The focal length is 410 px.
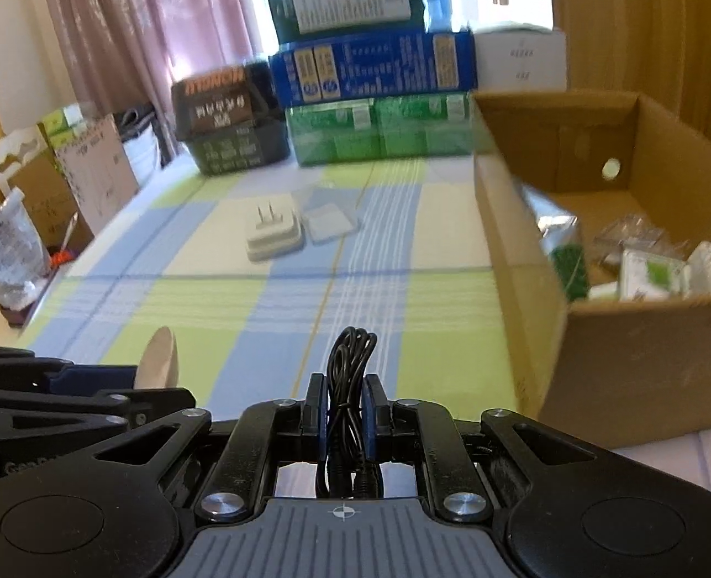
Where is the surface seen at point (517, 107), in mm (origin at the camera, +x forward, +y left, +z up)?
(375, -169, 187)

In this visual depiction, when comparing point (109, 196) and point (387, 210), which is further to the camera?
point (109, 196)

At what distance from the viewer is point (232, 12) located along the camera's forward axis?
4.024ft

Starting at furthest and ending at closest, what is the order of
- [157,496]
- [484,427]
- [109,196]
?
[109,196]
[484,427]
[157,496]

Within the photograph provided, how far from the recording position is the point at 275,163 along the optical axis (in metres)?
0.623

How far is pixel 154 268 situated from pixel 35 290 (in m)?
0.737

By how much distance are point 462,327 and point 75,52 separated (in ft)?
6.661

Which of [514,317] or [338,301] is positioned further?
[338,301]

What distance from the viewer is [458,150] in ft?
1.750

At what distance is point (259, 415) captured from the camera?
0.291 ft

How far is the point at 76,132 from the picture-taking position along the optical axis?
1.136 meters

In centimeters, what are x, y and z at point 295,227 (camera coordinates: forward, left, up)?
(42.7, 6.3, 6.4)

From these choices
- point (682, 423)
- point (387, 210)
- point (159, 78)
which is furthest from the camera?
point (159, 78)

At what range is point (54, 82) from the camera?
1.452 meters

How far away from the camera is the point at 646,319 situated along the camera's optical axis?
139 millimetres

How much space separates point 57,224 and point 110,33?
3.088 ft

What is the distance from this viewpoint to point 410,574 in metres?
0.044

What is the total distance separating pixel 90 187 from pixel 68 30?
0.991 metres

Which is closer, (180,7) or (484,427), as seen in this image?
(484,427)

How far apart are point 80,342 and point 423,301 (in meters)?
0.356

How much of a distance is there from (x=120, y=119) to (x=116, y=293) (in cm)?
124.5

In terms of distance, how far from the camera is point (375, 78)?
0.490 meters

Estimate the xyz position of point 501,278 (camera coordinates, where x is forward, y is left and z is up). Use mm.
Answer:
(307, -113, 8)
